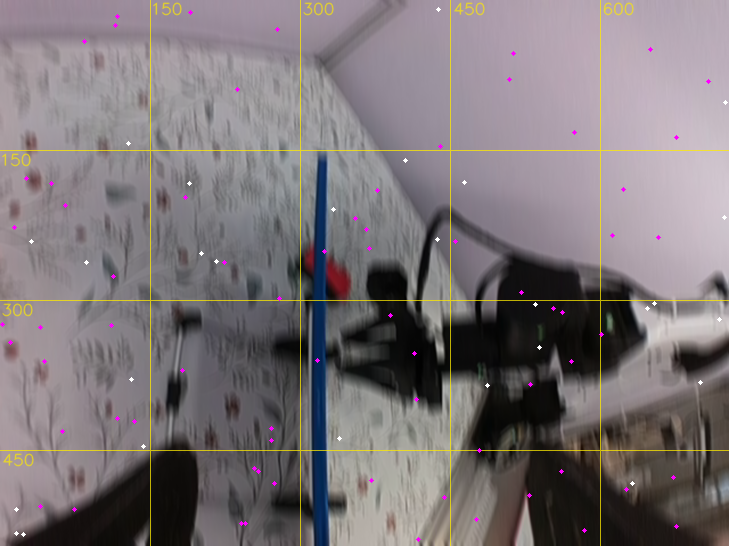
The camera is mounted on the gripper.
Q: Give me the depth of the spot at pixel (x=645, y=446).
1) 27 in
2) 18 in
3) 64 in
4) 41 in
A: 4
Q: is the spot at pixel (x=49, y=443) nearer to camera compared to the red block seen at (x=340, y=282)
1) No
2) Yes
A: 2
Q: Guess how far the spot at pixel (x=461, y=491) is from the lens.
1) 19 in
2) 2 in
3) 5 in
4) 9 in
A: 1
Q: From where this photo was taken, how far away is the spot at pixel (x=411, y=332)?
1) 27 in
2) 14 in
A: 2
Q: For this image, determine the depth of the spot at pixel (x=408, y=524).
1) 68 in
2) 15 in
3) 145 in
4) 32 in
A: 2
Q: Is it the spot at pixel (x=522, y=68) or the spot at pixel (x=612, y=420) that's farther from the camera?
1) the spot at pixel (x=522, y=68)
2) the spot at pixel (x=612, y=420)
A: 2
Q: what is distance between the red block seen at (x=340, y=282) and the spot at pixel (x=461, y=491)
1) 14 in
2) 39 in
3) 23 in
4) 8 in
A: 1
